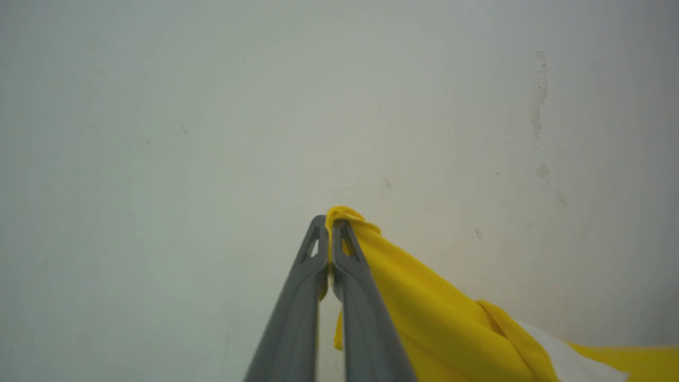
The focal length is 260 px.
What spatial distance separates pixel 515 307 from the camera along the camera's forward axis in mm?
288

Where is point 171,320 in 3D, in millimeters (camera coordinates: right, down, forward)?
(-170, 140, 265)

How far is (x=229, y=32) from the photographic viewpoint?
9.40 inches

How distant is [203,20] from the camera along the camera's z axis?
0.238 meters

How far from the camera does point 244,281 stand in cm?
26.3

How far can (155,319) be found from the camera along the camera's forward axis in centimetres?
26.4

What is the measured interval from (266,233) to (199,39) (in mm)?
193

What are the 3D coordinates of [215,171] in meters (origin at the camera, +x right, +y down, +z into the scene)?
(-0.116, -0.012, 0.249)

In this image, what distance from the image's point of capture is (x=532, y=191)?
276mm

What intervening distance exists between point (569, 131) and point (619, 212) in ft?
0.391

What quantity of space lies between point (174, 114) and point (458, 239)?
0.306 metres

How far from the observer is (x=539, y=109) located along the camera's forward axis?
269mm

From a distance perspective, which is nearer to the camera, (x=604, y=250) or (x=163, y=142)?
(x=163, y=142)

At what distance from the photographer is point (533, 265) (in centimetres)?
28.5

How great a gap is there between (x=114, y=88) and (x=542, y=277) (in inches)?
18.99

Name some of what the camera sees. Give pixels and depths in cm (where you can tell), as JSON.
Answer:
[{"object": "pale scuffed wall", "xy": [212, 106], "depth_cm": 24.3}, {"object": "garment", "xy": [424, 312]}]
